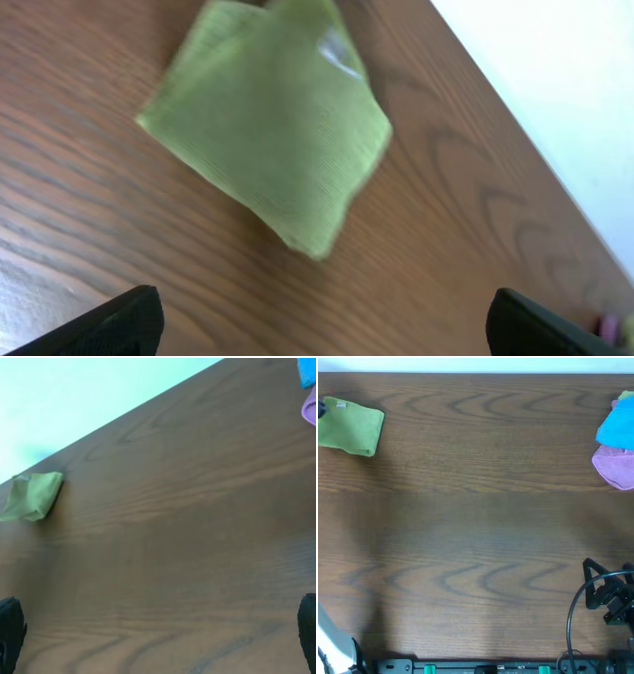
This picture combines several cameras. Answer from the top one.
**Quick one: depth of pixel 119,174?**
21.9 centimetres

**please estimate depth for the cloth at 270,114**
26.5 centimetres

**Tell me which of pixel 136,175 and pixel 313,193 is more distant from the lens.**
pixel 313,193

